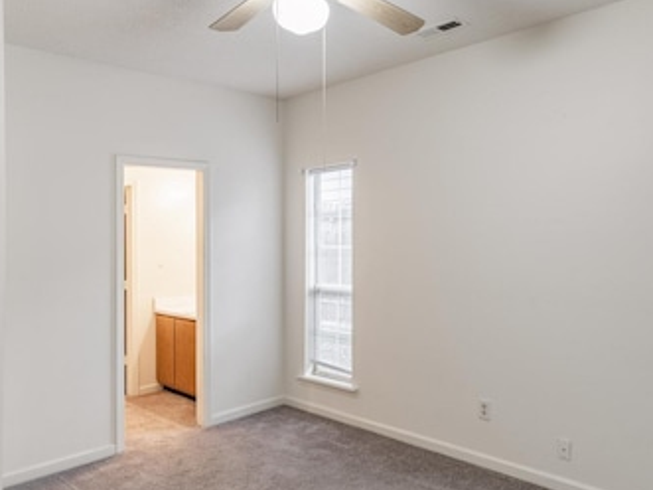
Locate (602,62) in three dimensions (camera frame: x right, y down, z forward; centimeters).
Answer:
(153, -100, 309)

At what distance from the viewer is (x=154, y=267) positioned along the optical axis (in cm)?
600

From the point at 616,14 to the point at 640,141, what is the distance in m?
0.71

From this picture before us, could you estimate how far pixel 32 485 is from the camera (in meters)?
3.81

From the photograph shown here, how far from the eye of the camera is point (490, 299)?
12.0 feet

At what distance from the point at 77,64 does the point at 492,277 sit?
3110mm

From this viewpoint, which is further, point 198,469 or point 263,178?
point 263,178

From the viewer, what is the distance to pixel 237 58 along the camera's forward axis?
13.5ft

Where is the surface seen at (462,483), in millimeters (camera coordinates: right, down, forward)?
(839, 1455, 3461)

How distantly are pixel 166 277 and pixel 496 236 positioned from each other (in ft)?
12.0

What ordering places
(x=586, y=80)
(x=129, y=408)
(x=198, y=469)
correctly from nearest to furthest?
(x=586, y=80)
(x=198, y=469)
(x=129, y=408)

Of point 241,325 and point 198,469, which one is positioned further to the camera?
point 241,325

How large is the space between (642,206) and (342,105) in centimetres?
254

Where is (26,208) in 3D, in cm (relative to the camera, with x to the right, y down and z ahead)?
(-188, -22, 396)

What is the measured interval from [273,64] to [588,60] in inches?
84.6

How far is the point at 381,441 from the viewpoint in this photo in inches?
167

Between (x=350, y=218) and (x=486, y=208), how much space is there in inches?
52.2

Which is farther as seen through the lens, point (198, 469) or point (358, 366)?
point (358, 366)

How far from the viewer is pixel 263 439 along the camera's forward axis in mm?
4401

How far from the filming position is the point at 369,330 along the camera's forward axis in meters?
4.50

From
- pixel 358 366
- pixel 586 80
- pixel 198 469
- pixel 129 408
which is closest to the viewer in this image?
pixel 586 80

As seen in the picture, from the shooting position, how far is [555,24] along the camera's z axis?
332 cm

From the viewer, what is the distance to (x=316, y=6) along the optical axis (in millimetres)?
2148
